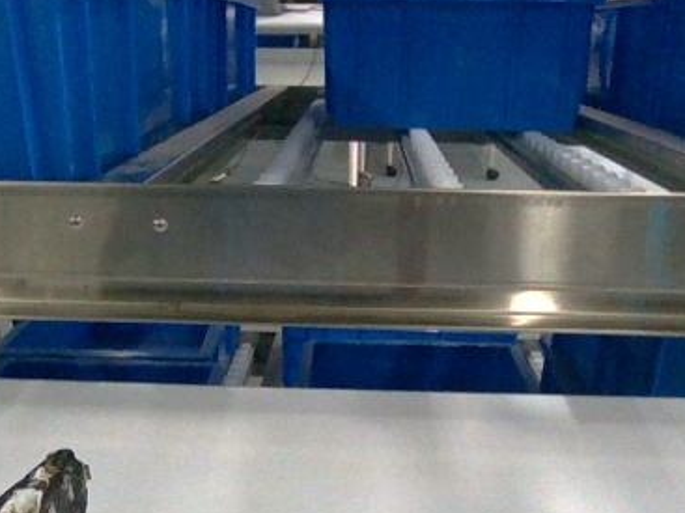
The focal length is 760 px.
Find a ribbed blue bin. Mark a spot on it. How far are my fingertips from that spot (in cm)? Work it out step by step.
Where the fingertips would meet: at (397, 472), depth ~ 10.0 cm
Ribbed blue bin: at (473, 60), depth ~ 92.2 cm
Forward = object depth - fingertip depth = 92.2 - 10.0 = 82.2 cm
Right of the fingertips ~ 16.5 cm
Down from the fingertips ~ -31.9 cm
Distance = sqrt(forward**2 + right**2 + down**2) = sqrt(82.2**2 + 16.5**2 + (-31.9)**2) = 89.7 cm
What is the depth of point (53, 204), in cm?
49.0
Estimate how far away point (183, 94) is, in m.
0.786
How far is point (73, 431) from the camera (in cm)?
54.6
